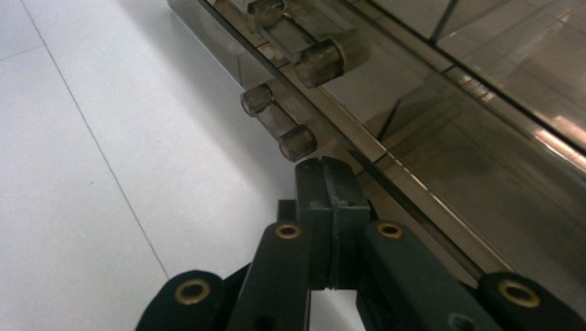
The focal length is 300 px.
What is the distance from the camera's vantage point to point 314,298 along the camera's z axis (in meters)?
0.099

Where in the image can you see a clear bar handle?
(281,124)

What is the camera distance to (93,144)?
0.127 meters

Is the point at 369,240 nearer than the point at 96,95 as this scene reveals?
Yes

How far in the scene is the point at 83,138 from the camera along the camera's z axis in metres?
0.128

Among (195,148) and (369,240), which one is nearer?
(369,240)

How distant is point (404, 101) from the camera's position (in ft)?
0.237

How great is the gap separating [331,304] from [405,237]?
45mm

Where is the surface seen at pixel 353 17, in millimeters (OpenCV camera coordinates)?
(14, -35, 70)

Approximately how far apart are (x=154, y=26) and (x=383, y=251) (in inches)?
6.71

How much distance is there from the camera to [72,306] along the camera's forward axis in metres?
0.096

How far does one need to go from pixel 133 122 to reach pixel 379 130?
4.25 inches

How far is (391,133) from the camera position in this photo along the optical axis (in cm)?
8.2

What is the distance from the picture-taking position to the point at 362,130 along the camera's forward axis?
0.259 feet

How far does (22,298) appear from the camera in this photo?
0.097 m

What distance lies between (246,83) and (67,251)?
96mm

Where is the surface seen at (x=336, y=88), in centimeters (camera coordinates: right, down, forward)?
(1.3, -2.3, 9.0)

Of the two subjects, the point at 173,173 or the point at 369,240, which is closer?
the point at 369,240
